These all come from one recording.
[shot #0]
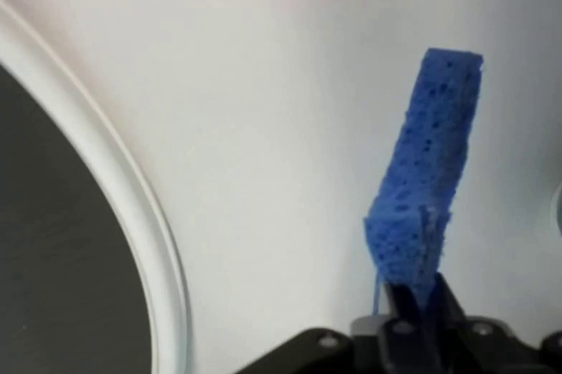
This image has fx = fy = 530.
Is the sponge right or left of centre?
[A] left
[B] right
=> [B]
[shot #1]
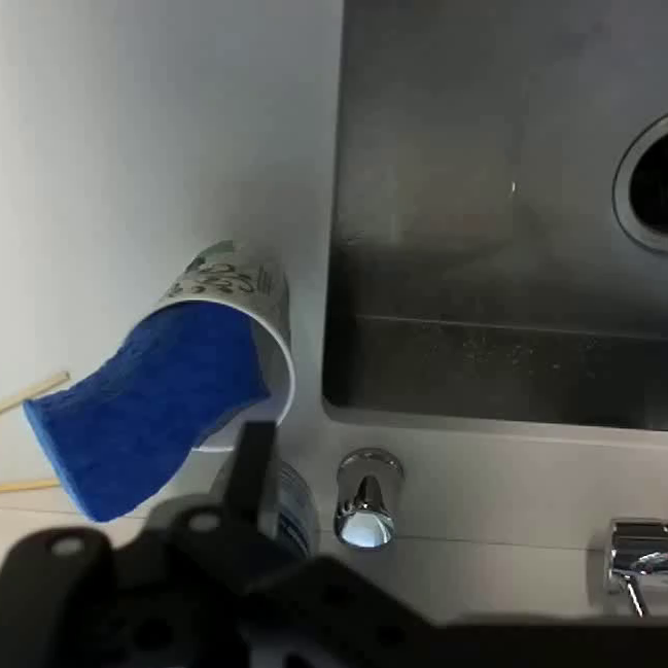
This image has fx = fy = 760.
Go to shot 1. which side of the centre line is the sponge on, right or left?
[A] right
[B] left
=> [B]
